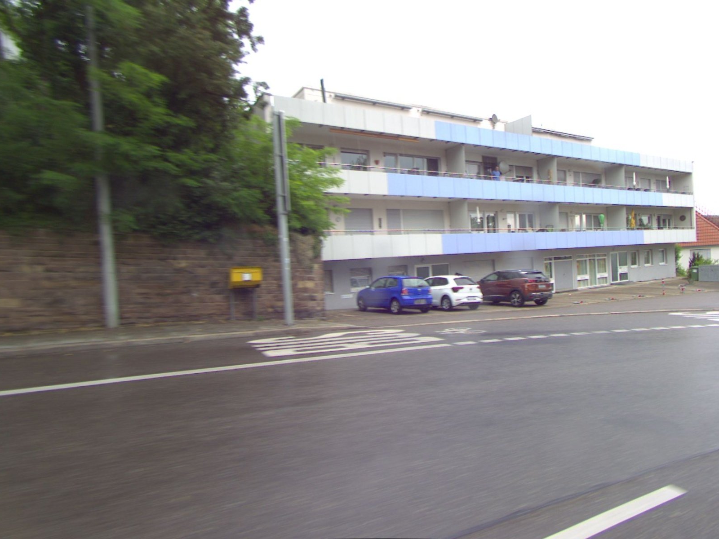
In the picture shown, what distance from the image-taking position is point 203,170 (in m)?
12.5

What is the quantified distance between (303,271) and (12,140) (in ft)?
24.7

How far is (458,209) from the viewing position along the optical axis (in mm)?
23563

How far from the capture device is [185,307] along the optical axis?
12440mm

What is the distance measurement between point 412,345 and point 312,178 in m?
7.92

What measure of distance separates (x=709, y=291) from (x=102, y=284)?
29.4 metres

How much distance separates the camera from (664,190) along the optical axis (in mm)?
36785

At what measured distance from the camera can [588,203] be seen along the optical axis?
30.6m

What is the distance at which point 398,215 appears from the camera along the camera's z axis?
2273 centimetres

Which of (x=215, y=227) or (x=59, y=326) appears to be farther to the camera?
(x=215, y=227)

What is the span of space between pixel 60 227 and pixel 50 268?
3.26 ft

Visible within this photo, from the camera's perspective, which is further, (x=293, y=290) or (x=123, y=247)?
(x=293, y=290)

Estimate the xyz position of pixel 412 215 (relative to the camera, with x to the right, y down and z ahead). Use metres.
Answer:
(2.84, -2.72, 23.25)

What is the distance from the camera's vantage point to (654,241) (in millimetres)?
35536

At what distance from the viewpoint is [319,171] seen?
16.4 meters

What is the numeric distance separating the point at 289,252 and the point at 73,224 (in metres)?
5.55

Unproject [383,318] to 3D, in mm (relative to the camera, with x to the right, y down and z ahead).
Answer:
(746, 1435, 13542)

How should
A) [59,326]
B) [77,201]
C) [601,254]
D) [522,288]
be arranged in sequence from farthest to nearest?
[601,254]
[522,288]
[77,201]
[59,326]

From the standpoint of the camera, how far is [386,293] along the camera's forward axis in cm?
1736

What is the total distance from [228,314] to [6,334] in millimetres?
4872

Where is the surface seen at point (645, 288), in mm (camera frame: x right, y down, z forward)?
(18166, 1155, 26981)

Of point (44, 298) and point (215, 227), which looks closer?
point (44, 298)

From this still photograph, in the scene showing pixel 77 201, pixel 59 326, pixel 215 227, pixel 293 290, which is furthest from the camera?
pixel 293 290
